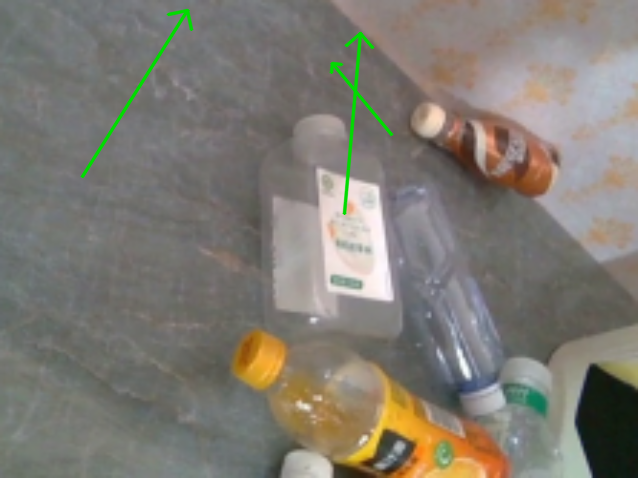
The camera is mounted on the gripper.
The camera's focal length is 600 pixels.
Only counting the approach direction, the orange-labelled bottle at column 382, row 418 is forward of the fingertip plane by 18.1 cm.
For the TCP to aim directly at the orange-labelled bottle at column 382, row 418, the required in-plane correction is 5.8 cm to the right and 20.5 cm down.
